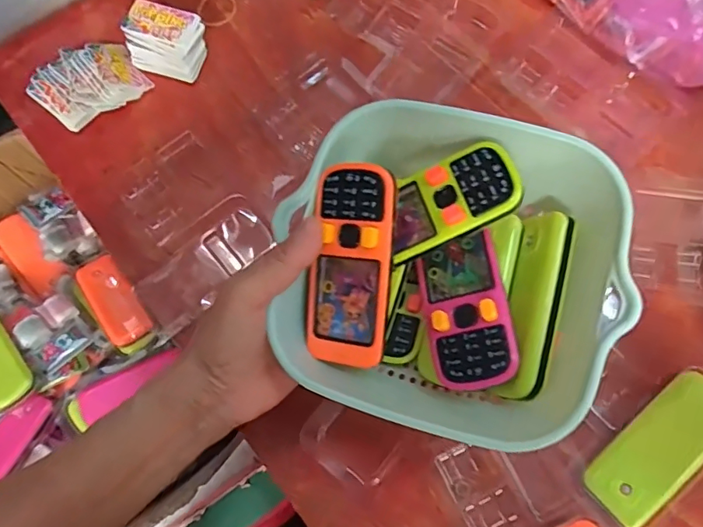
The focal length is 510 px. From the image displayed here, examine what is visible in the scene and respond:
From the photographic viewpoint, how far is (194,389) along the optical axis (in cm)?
25.4

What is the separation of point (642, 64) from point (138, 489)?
45.1cm

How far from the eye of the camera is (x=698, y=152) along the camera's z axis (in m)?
0.381

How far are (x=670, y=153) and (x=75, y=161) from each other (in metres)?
0.451

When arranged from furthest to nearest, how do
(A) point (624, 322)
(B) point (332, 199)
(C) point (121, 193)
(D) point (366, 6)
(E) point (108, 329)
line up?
1. (E) point (108, 329)
2. (D) point (366, 6)
3. (C) point (121, 193)
4. (B) point (332, 199)
5. (A) point (624, 322)

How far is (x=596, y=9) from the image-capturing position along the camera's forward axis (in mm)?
404

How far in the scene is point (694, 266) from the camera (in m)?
0.360

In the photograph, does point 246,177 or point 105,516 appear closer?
point 105,516

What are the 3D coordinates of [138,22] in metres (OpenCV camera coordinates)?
(-0.162, -0.184, 0.390)

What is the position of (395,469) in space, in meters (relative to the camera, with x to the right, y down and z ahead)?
(0.028, 0.132, 0.328)

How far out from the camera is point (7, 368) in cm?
50.1

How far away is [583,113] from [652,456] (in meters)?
0.248

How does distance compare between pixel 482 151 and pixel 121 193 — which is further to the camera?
pixel 121 193

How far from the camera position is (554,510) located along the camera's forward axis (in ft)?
1.022

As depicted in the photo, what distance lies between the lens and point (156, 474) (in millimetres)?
263

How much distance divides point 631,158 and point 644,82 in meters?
0.062

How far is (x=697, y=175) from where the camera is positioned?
0.378 meters

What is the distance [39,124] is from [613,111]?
44.4cm

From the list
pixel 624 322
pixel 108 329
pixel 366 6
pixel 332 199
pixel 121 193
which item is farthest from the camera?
pixel 108 329

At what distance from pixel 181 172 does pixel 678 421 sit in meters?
0.376

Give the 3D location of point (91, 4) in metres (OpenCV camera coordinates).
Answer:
(-0.221, -0.221, 0.436)

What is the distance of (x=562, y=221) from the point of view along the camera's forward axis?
0.280 metres

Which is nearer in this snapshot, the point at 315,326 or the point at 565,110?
the point at 315,326
